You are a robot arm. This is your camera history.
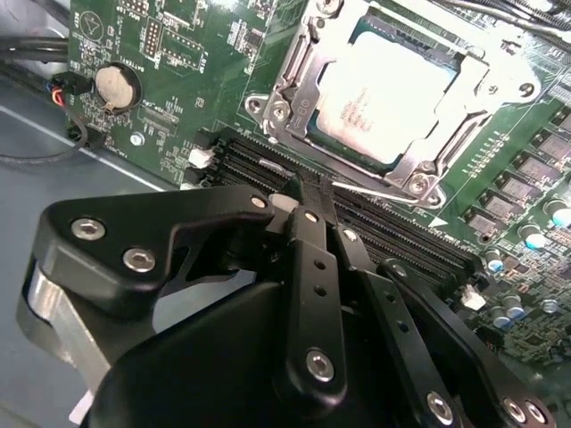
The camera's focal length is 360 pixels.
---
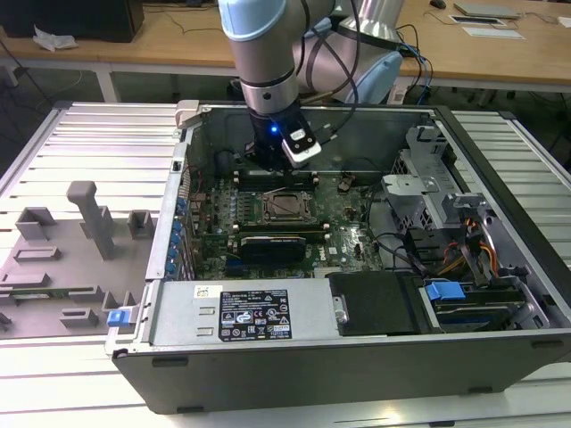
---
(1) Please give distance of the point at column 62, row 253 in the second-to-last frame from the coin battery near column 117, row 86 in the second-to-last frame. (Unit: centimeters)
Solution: It comes to 13.0 centimetres.
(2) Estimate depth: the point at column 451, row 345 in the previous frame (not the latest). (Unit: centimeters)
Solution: It's 9.5 centimetres away.
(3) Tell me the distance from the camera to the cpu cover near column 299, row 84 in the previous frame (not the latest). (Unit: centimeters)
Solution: 14.7 centimetres from the camera.
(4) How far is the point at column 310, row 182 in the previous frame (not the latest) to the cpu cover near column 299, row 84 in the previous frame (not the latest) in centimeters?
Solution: Somewhere around 4.1 centimetres.
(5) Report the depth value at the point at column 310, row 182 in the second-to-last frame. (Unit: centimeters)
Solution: 14.8 centimetres or so.
